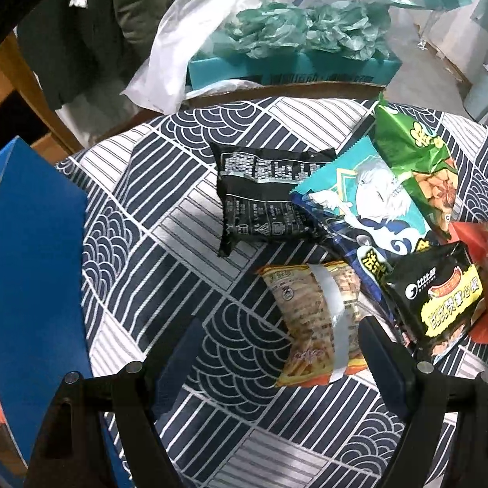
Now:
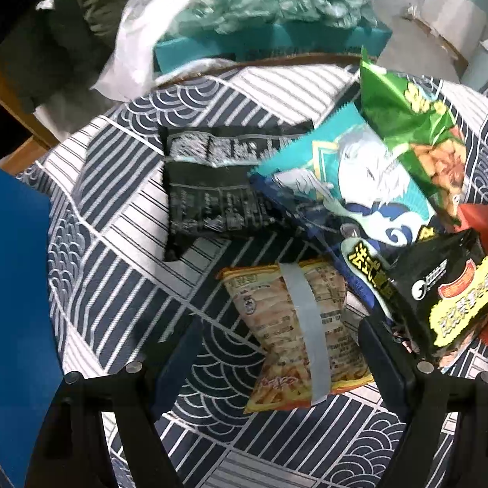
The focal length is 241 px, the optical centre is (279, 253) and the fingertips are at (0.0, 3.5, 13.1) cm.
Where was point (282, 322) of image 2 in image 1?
[315, 305]
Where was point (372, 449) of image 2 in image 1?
[377, 431]
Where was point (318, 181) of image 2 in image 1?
[341, 201]
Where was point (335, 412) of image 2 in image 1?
[346, 393]
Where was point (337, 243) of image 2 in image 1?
[354, 249]
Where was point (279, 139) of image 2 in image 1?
[310, 164]
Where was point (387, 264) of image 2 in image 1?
[391, 268]
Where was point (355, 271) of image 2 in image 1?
[367, 272]
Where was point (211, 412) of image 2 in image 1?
[241, 391]
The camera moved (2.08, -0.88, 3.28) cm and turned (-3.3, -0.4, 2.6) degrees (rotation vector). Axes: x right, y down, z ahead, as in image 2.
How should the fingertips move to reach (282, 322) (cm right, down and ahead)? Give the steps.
Match in image 1: (315, 305)
Lens distortion: small
Corrected for the turn = (315, 305) rotated by (3.3, 0.4, -2.6) degrees = (318, 289)
Shift in x = 318 − 282 = 36 px
Pixels from centre = 318 − 279 = 39 px
Depth = (focal length × move right − pixels from centre × move ahead) ÷ shift = (241 × 2.08 − 39 × 3.28) ÷ 36 = (501.28 − 127.92) ÷ 36 = 373.36 ÷ 36 = 10.4 cm
Right of the camera = (x − centre x) × depth ÷ focal length = (282 − 279) × 10.4 ÷ 241 = 0.1 cm
Down from the camera = (y − centre y) × depth ÷ focal length = (322 − 253) × 10.4 ÷ 241 = 3.0 cm
From the fingertips = (right, down, depth) − fingertips = (0.1, 3.0, 10.4) − (0.0, 3.5, 13.1) = (0.1, -0.5, -2.7) cm
Between the fingers? maybe
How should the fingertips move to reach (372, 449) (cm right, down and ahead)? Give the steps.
Match in image 1: (377, 431)
Lens distortion: too large to triangulate
Depth ≈ 12.3 cm
Right of the camera ≈ 6.9 cm
Down from the camera ≈ 14.5 cm
From the fingertips = (right, down, depth) − fingertips = (6.9, 14.5, 12.3) − (0.0, 3.5, 13.1) = (6.9, 11.0, -0.8) cm
Between the fingers? no
